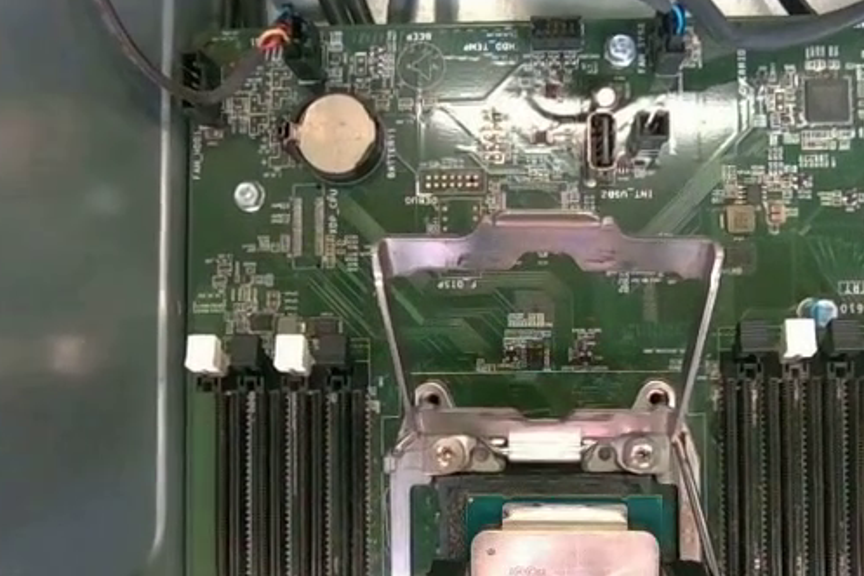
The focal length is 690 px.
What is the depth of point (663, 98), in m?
0.173
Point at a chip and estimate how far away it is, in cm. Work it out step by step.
Position in the image: (826, 93)
Edge pixels: (804, 100), (850, 100)
Apparent size = 850 - 804 = 46 px
Real size ≈ 1.2 cm
Depth = focal length × real size / apparent size = 690 × 1.2 / 46 = 18.0 cm
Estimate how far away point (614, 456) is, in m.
0.164
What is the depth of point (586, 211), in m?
0.172
